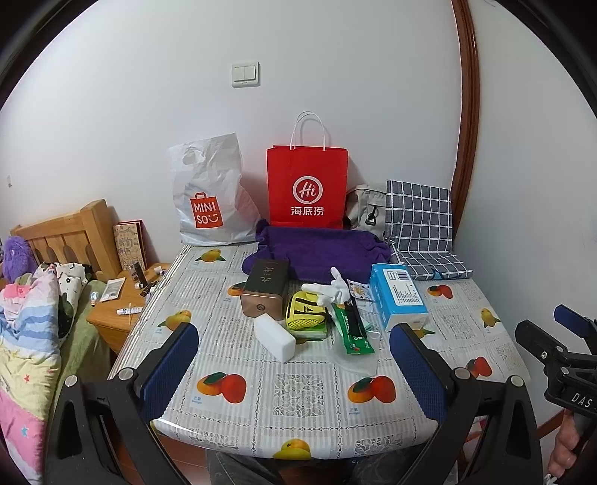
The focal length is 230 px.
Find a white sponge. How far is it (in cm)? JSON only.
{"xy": [274, 337], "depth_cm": 35.2}
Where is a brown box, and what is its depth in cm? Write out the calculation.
Location: (266, 288)
Opposite edges: (243, 287), (285, 290)
Span in the image = √((285 − 243)² + (290 − 287)²) = 42 px
Actual span ≈ 8.0 cm
Depth = focal length × actual span ÷ span in the image = 230 × 8.0 ÷ 42 = 43.8 cm
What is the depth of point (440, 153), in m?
0.670
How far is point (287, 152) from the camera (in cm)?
57.7
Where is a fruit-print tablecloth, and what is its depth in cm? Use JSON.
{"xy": [295, 388], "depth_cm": 32.7}
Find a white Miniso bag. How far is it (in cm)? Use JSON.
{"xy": [209, 202], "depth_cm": 55.7}
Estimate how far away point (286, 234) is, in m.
0.694
